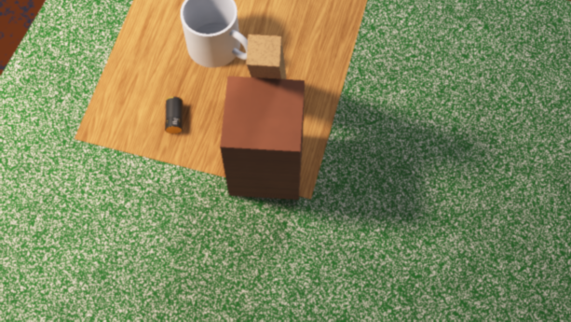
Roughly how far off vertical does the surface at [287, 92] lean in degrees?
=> 90
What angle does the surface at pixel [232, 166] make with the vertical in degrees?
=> 0
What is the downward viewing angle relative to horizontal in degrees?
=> 66
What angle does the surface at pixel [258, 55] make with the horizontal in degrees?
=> 19
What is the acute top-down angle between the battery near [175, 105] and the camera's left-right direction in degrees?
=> 88
